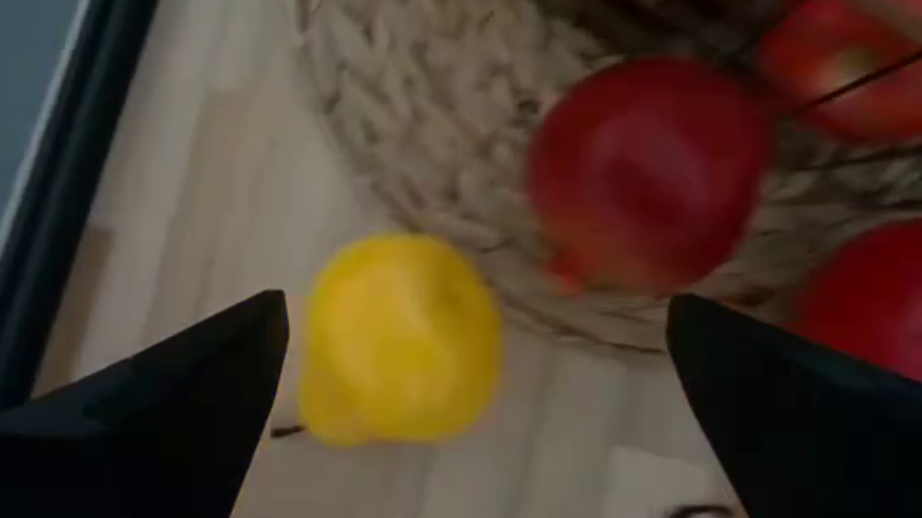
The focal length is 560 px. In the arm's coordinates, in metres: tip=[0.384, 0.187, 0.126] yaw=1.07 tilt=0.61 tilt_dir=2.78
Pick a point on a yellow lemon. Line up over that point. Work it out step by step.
Yellow lemon: at (399, 339)
Where the gripper would land: (492, 343)
Offset right in the picture: about -0.029 m
Offset up in the picture: about 0.001 m
Picture right, in the arm's axes = (cos(yaw), sin(yaw)) = (cos(1.07), sin(1.07)) = (0.480, 0.877)
Picture up, in the arm's axes = (-sin(yaw), cos(yaw)) = (-0.877, 0.480)
Move = offset right * picture right + offset up * picture up = -0.029 * (0.480, 0.877) + 0.001 * (-0.877, 0.480) = (-0.015, -0.025) m
Target = tip + move = (0.384, 0.187) + (-0.015, -0.025) = (0.369, 0.162) m
Distance to move = sqrt((-0.015)^2 + (-0.025)^2) = 0.029 m
Lined up to begin with (within 0.02 m)? 0.029 >= 0.02, so no
